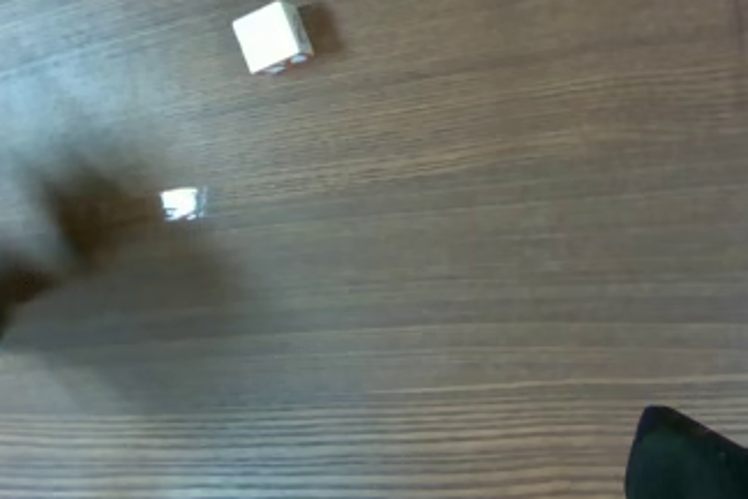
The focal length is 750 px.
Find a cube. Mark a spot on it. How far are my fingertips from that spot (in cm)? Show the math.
Where the fingertips would meet: at (265, 442), depth ≈ 9.5 cm
Cube: at (271, 31), depth ≈ 40.4 cm
Ahead = object depth − fingertip depth = 40.4 − 9.5 = 30.9 cm
Right of the fingertips ≈ 0.2 cm
Down from the fingertips ≈ -10.8 cm
Straight-line distance = √(ahead² + right² + down²) = √(30.9² + 0.2² + (-10.8)²) = 32.7 cm
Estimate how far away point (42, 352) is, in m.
0.498
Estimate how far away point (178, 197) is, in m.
0.459
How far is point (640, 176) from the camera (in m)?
0.377
